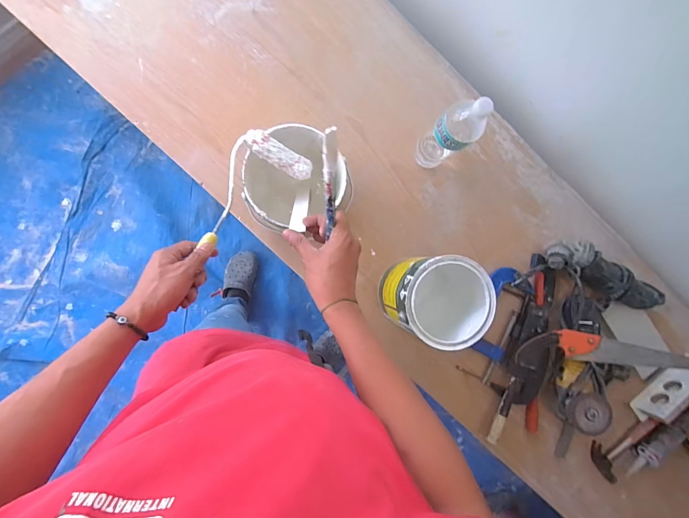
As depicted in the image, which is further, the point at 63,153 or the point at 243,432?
the point at 63,153

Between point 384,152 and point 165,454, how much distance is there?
75.2 cm

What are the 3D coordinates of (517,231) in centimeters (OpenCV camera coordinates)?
(41.4, -6.6, 87.5)

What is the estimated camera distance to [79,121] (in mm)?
1280

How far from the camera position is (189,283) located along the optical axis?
463mm

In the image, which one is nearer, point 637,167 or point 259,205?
point 259,205

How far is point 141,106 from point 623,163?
1.525 meters

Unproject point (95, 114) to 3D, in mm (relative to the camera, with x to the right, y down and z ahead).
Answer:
(-913, -530, 1286)

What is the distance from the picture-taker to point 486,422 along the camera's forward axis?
85.5cm

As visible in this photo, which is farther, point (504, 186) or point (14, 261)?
point (14, 261)

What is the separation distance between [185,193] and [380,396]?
1208 millimetres

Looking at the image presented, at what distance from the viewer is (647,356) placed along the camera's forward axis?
0.787 m

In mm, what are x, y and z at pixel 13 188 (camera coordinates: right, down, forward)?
(-1196, -256, 1259)

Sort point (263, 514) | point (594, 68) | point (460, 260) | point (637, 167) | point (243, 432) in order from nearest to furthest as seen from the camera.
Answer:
1. point (263, 514)
2. point (243, 432)
3. point (460, 260)
4. point (637, 167)
5. point (594, 68)

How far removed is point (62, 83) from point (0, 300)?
0.824 metres

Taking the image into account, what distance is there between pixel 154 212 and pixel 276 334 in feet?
2.137

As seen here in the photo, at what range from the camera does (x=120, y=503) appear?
0.647 ft

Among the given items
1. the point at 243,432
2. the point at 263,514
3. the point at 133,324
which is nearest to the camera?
the point at 263,514

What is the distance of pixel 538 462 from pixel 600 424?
0.190 m

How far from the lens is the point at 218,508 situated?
206 millimetres

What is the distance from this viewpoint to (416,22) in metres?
1.023

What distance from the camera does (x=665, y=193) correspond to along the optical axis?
112.9 cm

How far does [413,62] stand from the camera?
2.686ft
